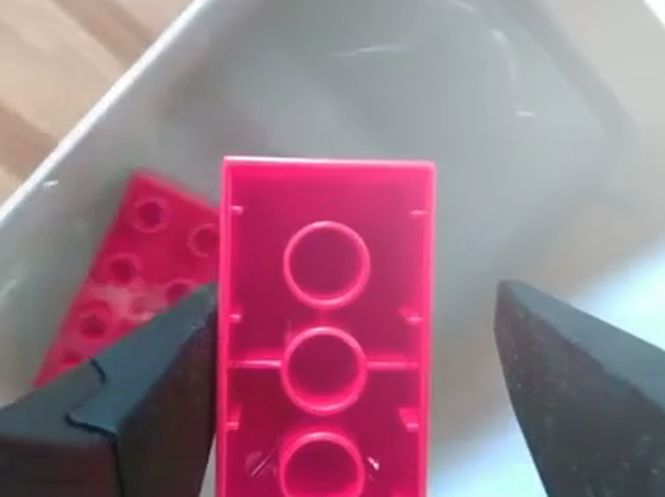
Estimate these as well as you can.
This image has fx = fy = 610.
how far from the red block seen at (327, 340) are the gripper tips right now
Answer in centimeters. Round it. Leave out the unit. 2
